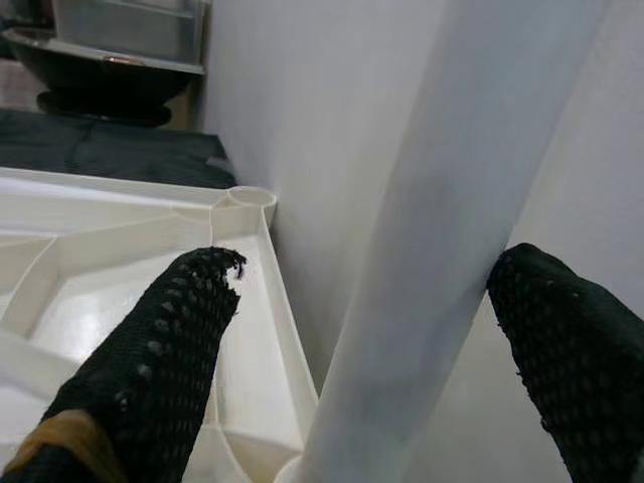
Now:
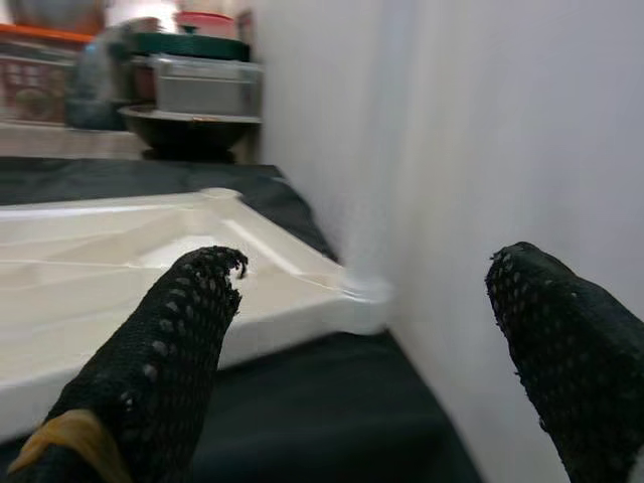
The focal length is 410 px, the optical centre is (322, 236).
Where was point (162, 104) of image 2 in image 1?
[63, 31]
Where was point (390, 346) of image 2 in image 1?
out of view
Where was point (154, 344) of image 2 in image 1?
on the gripper
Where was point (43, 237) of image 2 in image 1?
out of view
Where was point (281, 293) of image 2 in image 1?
out of view
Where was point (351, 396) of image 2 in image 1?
out of view
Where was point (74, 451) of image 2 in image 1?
on the gripper
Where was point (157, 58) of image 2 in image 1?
out of view
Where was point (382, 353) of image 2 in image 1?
out of view
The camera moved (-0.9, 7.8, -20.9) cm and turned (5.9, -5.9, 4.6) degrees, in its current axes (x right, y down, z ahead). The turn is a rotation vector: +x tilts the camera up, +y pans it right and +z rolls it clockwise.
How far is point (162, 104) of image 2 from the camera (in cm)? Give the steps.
In image 1: (63, 31)
Lens distortion: small
Corrected for the turn = (63, 31) rotated by (-5.9, 5.9, -4.6) degrees = (115, 109)
Parallax in x = 115 - 162 = -47 px
Pixels from centre = 115 - 322 = -207 px
Depth = (focal length * move right - pixels from centre * move ahead) / parallax = (410 * (-0.9) - (-207) * (-20.9)) / (-47) = (-369 - 4326.3) / (-47) = -4695.3 / (-47) = 99.9 cm
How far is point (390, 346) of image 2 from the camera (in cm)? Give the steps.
In image 1: out of view, so can't triangulate
Depth by eye ~ 34.5 cm
